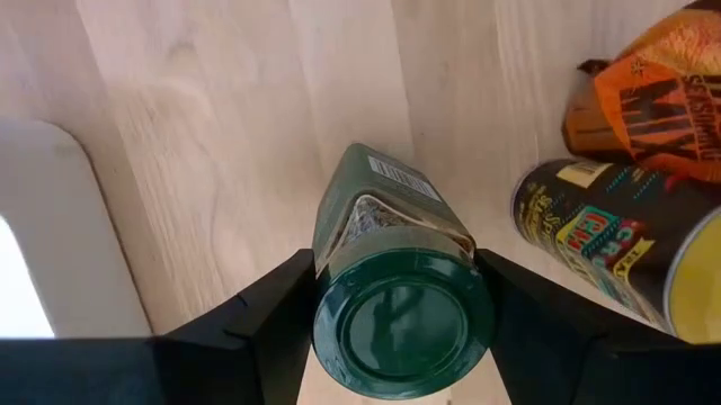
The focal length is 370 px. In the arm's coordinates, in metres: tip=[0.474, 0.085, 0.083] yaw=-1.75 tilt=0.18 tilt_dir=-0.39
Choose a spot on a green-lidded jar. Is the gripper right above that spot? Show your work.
Green-lidded jar: at (403, 325)
Spot straight below the gripper: (397, 269)
Gap right in the image ≈ -0.002 m
Gap up in the image ≈ -0.004 m
Image right, in the arm's axes = (cos(yaw), sin(yaw)) = (cos(-1.75), sin(-1.75)) = (-0.178, -0.984)
Image up, in the arm's axes = (-sin(yaw), cos(yaw)) = (0.984, -0.178)
Move = gap right × image right + gap up × image up = -0.002 × (-0.178, -0.984) + (-0.004) × (0.984, -0.178) = (-0.004, 0.003) m
Goal = tip + move = (0.474, 0.085) + (-0.004, 0.003) = (0.470, 0.088) m
Length of the move = √((-0.004)² + 0.003²) = 0.005 m
Lined up (within 0.02 m)? 0.005 < 0.02, so yes
